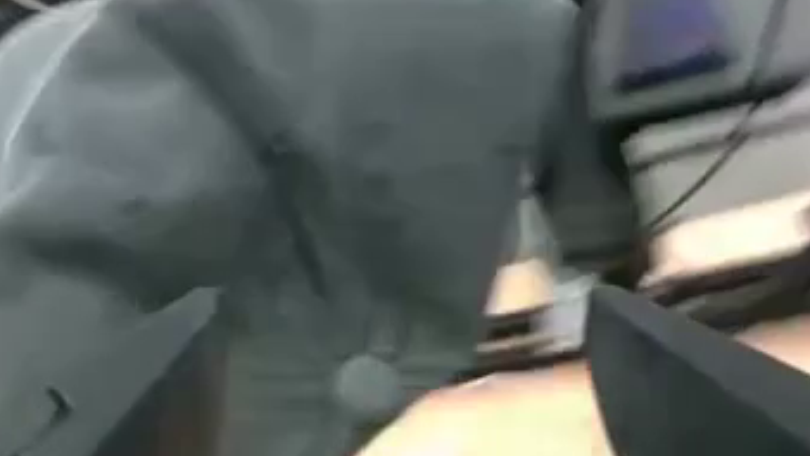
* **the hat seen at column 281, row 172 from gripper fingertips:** 6.4 cm
